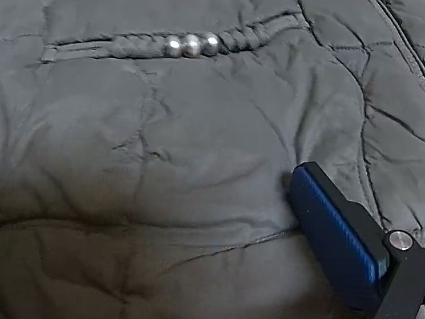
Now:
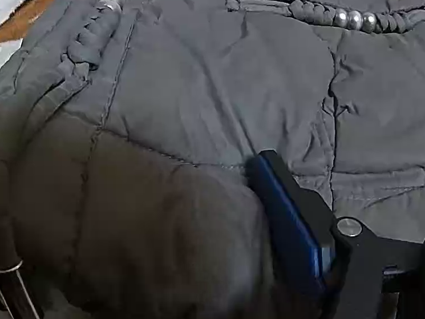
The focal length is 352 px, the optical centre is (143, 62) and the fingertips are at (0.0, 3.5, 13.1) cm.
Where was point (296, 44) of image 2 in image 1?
[107, 89]
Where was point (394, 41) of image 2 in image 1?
[238, 65]
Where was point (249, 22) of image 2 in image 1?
[55, 75]
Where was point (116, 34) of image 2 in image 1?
out of view
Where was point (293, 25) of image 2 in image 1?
[110, 66]
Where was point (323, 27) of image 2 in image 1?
[151, 60]
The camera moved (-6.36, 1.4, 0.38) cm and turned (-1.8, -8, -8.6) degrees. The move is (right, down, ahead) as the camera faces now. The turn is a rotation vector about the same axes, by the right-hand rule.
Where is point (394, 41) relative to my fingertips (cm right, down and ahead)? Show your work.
Match in image 1: (238, 65)
Lens distortion: too large to triangulate
Depth by eye: about 14.3 cm
Right of the camera: about 12.6 cm
Down from the camera: about -1.0 cm
From the fingertips = (right, down, depth) - fingertips = (12.6, -1.0, 14.3) - (0.0, 3.5, 13.1) = (12.6, -4.5, 1.2) cm
Between the fingers? no
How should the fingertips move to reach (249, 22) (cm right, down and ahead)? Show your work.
Match in image 1: (55, 75)
Lens distortion: small
With the camera's turn undone = (55, 75) rotated by (1.8, 8, 8.6) degrees = (106, 54)
Shift in x = 106 - 249 = -143 px
Pixels from centre = 106 - 143 = -37 px
Depth = (focal length * move right - pixels from centre * move ahead) / shift = (352 * (-6.36) - (-37) * 0.38) / (-143) = (-2238.72 - (-14.06)) / (-143) = -2224.66 / (-143) = 15.6 cm
Right of the camera: about 4.9 cm
Down from the camera: about -1.8 cm
From the fingertips = (right, down, depth) - fingertips = (4.9, -1.8, 15.6) - (0.0, 3.5, 13.1) = (4.9, -5.3, 2.5) cm
Between the fingers? no
